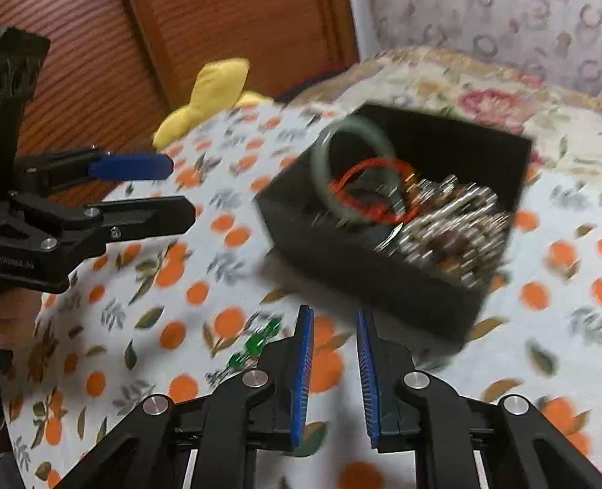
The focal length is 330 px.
From this vantage point, how far off is the spot at pixel (517, 411)? In cm, please. Format: JSON
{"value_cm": 5.7}

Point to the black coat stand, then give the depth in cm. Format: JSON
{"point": null, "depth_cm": null}

What's the camera depth reading for the spot at pixel (433, 385)? In cm, please. Format: JSON
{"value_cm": 7.3}

Work out how far the black open box @ (392, 217) is from the camera's viewpoint. In cm, please. Format: JSON
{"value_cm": 19.6}

